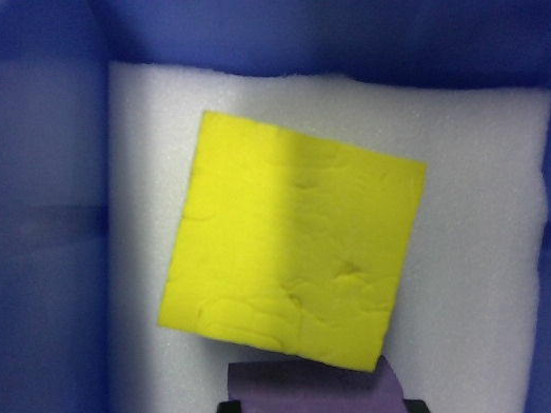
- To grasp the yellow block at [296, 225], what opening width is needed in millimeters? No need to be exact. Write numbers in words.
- Sixty millimetres
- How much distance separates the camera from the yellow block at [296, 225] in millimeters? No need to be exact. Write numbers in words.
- One hundred thirty millimetres
